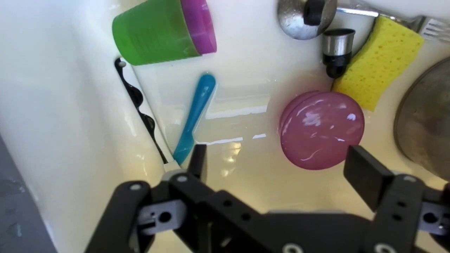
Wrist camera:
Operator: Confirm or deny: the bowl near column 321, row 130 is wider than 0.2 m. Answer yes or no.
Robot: no
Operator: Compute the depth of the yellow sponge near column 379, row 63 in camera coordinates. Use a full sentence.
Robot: The yellow sponge near column 379, row 63 has a depth from the camera of 35.3 cm.
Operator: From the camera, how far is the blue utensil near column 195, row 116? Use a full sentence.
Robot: In camera coordinates, the blue utensil near column 195, row 116 has a depth of 37.5 cm.
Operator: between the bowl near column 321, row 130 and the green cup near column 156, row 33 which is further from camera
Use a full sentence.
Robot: For the bowl near column 321, row 130 versus the green cup near column 156, row 33, the deeper object is the bowl.
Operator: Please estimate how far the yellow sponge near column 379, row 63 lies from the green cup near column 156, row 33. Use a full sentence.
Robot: The actual distance between the yellow sponge near column 379, row 63 and the green cup near column 156, row 33 is close to 29.5 cm.
